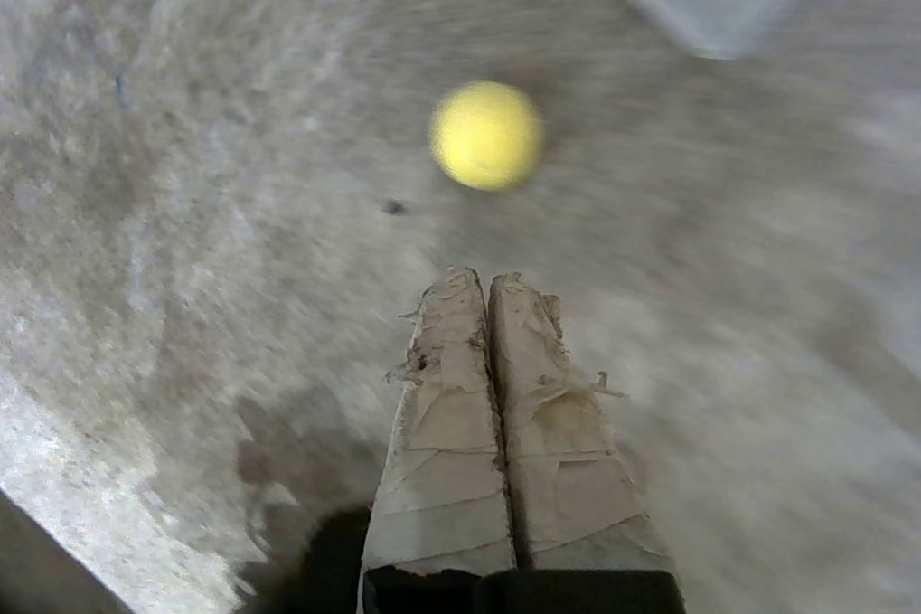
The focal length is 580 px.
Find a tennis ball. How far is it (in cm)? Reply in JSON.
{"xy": [486, 134], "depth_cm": 35.1}
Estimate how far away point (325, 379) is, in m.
0.540
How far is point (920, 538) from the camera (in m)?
0.434
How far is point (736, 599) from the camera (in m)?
0.507
